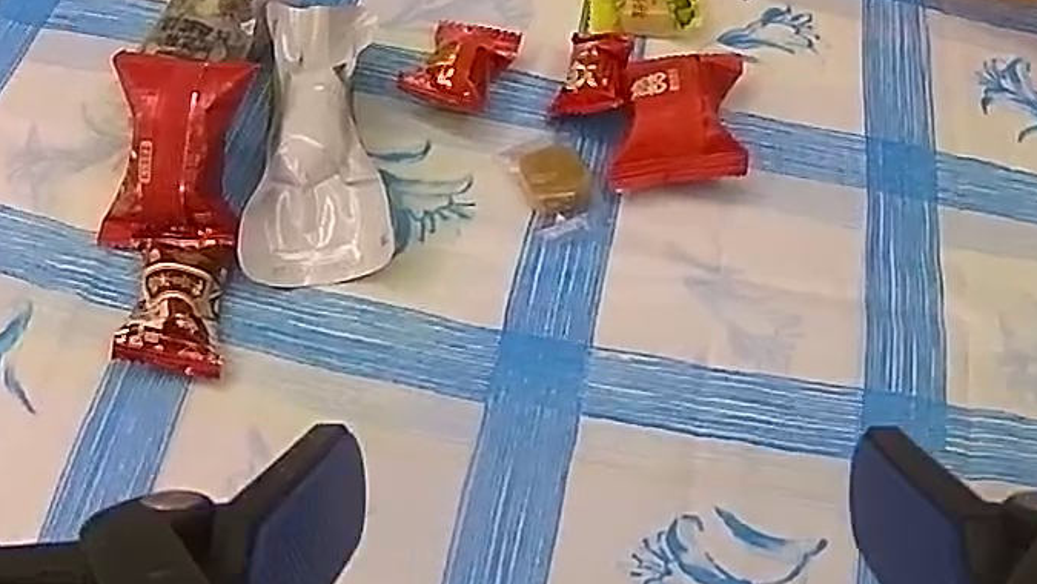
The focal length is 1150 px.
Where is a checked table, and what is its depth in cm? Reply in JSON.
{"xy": [1023, 274], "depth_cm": 39.9}
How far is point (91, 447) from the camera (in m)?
0.313
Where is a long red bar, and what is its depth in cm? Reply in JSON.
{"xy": [178, 151], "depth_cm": 34.9}
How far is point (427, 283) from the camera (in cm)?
36.8
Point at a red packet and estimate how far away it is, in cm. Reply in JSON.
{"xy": [678, 139], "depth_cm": 39.3}
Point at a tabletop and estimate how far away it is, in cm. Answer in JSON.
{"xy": [793, 274], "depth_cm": 38.8}
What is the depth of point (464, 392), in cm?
34.4
